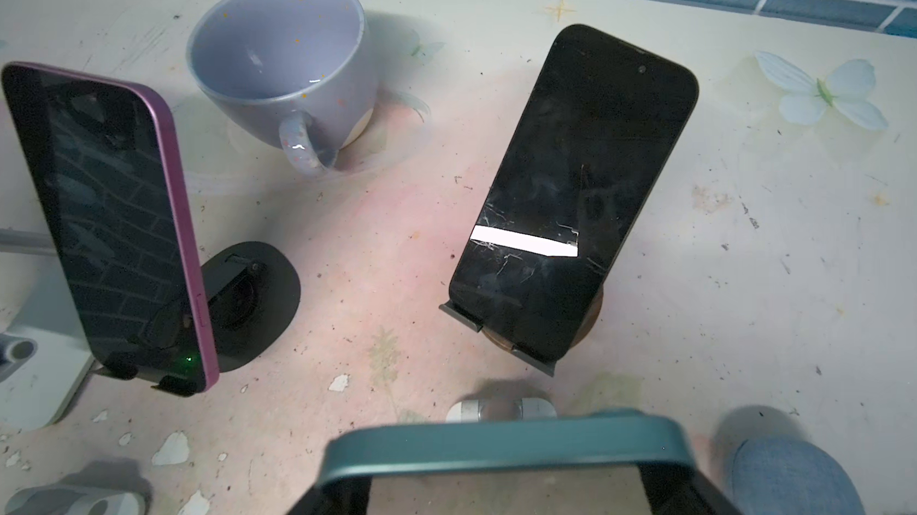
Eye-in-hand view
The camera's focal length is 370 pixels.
Query: If one arm comes in from the left edge of the photo and another from the right, which arm is farther from the lilac mug, left or right?
Result: right
Query: If the camera may only move in a straight line, which of the cracked dark phone located at 571,194 or the teal phone located at 503,439 is the shorter trip to bump?
Result: the teal phone
Query: If the image is rotated 180 degrees, which side of the purple phone located at 112,215 does the cracked dark phone located at 571,194 end up on: right or left?
Result: left
Query: Could the gripper sweep through the whole right half of the photo and hit the lilac mug?
Result: no
Query: Would a depth camera at this viewpoint give the cracked dark phone located at 571,194 a greater depth reading than the teal phone located at 503,439?
Result: yes
Query: Shove the purple phone located at 112,215 toward the cracked dark phone located at 571,194: does it go left or right in this picture?
Result: right
